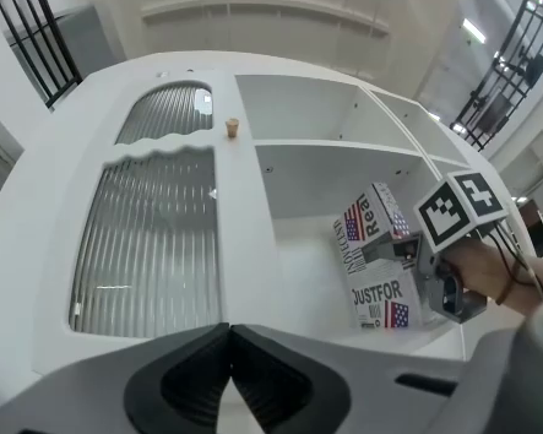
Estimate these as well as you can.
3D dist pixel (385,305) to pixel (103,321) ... 427 mm
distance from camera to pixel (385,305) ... 304 mm
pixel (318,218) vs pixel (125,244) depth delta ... 366 mm
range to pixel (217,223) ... 195 mm
